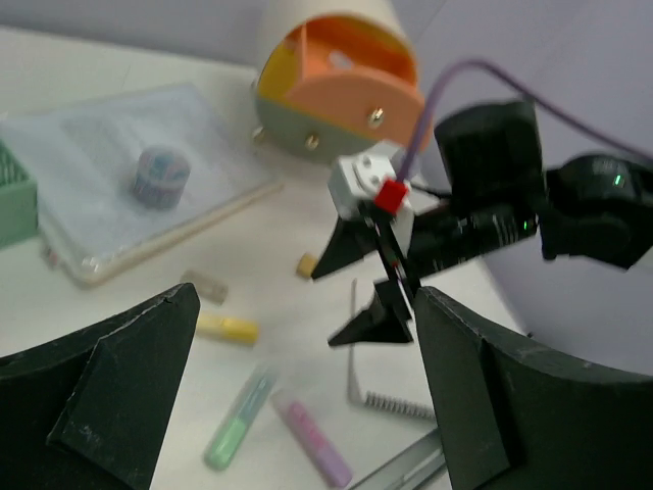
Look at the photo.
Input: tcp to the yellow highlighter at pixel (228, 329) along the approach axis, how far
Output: about 5.2 inches
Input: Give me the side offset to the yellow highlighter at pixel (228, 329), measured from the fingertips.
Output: left 3.8 inches
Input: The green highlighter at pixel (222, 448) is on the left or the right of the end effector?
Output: left
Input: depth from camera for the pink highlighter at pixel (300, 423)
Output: about 17.1 inches
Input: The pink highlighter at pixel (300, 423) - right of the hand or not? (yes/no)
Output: no
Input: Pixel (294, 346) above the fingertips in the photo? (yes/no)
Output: no
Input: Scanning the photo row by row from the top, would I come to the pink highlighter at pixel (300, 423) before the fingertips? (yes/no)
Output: no
